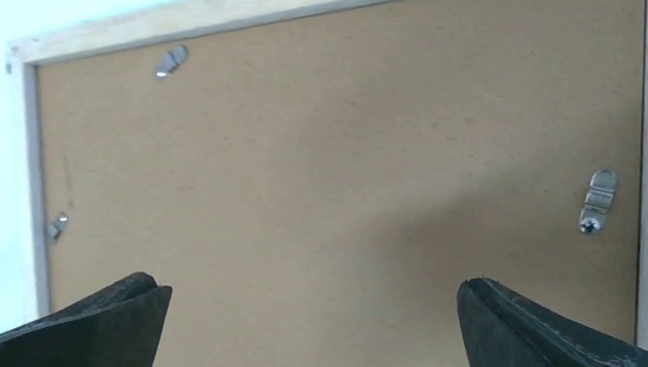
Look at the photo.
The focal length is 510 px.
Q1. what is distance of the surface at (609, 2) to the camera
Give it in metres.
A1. That's 0.184 m.

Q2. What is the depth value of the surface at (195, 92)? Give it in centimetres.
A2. 26.5 cm.

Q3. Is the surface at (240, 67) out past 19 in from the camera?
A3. no

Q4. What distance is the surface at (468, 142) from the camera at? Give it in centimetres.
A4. It's roughly 20.5 cm from the lens.

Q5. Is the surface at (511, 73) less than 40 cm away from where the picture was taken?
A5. yes

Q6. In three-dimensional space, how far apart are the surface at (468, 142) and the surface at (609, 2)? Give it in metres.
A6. About 0.067 m.

